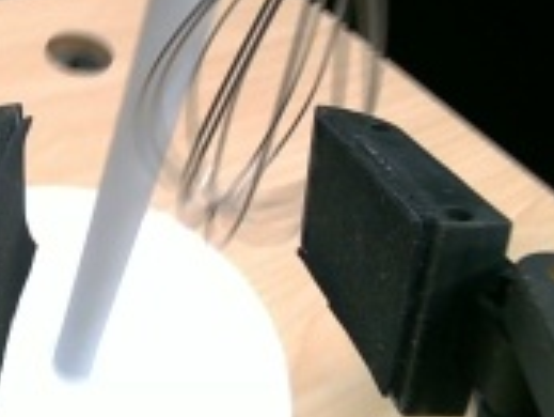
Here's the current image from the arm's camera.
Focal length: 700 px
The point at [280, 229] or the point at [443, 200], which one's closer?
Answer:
point at [443, 200]
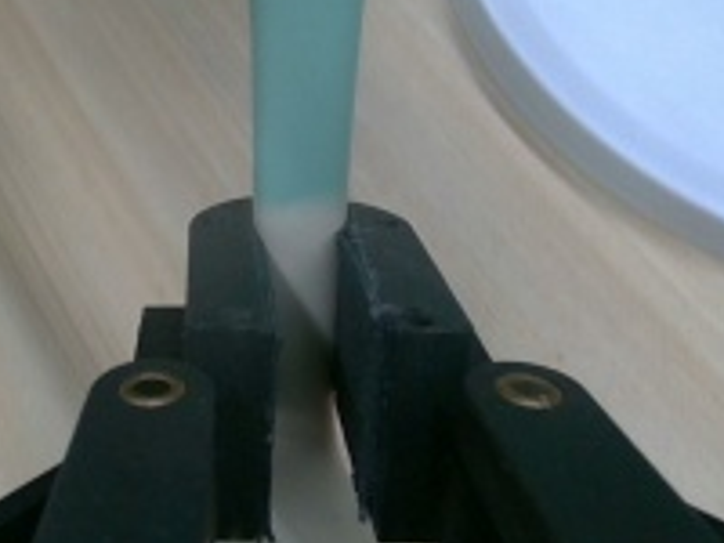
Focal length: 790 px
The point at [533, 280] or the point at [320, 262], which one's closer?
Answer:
point at [320, 262]
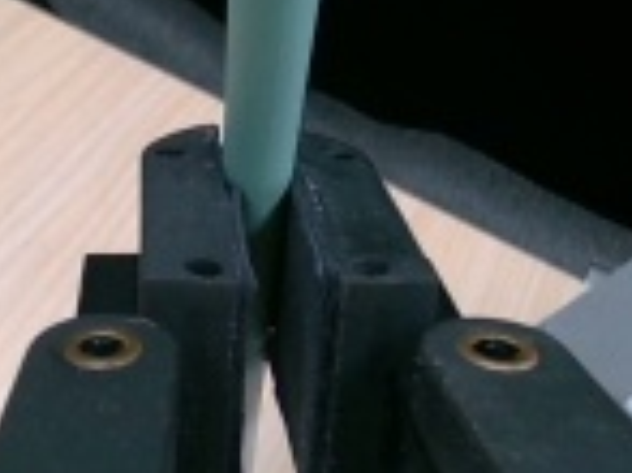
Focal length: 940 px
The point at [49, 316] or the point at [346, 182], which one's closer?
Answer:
point at [346, 182]
